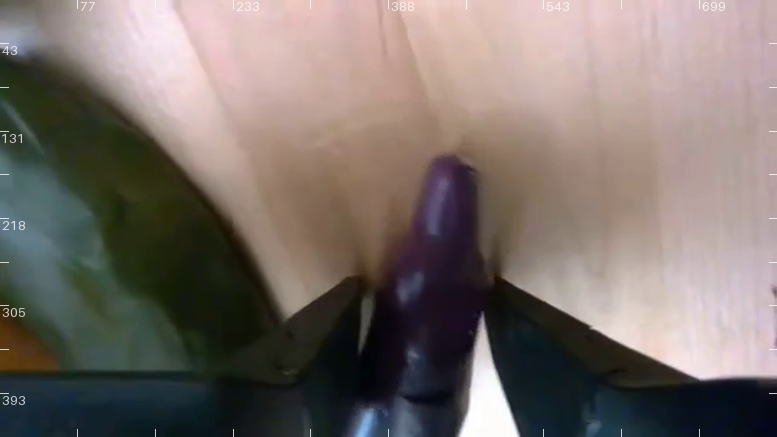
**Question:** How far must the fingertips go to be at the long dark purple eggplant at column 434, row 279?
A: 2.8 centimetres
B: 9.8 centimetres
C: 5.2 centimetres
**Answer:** A

